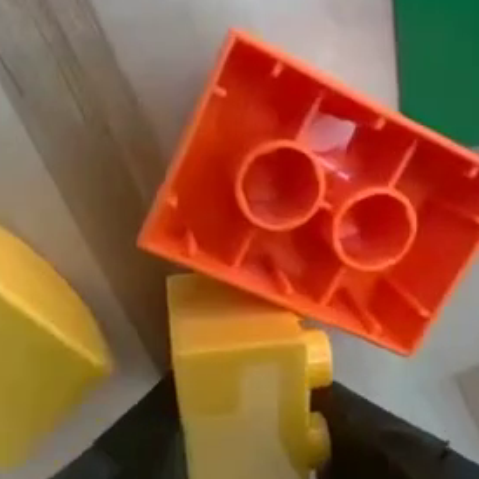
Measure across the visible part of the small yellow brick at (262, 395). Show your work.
Real size ≈ 2.0 cm
Edges: (178, 401), (310, 393)
Size in pixels = √((310 - 178)² + (401 - 393)²) = 132 px
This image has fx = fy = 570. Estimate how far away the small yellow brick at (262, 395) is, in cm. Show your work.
Distance = focal length × real size / size in pixels = 570 × 2.0 / 132 = 8.6 cm
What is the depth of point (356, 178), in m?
0.086
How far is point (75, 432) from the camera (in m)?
0.122
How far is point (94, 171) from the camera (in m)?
0.100
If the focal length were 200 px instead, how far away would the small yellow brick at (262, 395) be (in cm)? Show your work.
Distance = focal length × real size / size in pixels = 200 × 2.0 / 132 = 3.0 cm
